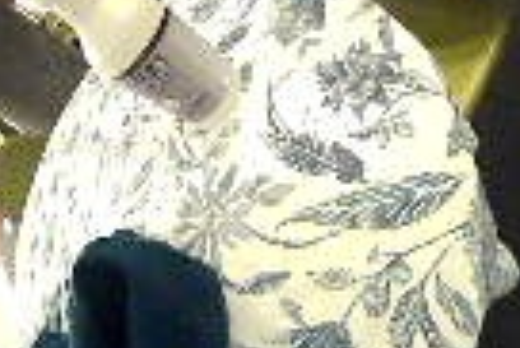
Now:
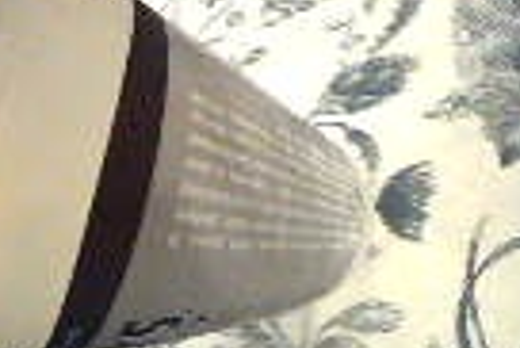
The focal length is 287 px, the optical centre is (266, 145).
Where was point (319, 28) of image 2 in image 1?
[215, 23]
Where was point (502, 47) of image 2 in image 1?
[291, 3]
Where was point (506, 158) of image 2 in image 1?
[285, 44]
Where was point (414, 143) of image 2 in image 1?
[248, 54]
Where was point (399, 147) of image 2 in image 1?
[242, 57]
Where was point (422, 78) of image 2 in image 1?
[254, 28]
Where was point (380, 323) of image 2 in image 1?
[234, 129]
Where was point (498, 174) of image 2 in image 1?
[281, 51]
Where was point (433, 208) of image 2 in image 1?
[254, 75]
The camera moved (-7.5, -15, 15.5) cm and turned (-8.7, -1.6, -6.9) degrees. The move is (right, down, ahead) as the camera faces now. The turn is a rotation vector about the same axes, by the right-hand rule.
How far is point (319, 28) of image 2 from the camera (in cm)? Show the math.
In image 1: (215, 23)
Lens distortion: too large to triangulate
Depth ~ 20.0 cm
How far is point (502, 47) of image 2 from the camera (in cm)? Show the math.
In image 1: (291, 3)
Lens distortion: too large to triangulate
Depth ~ 12.8 cm
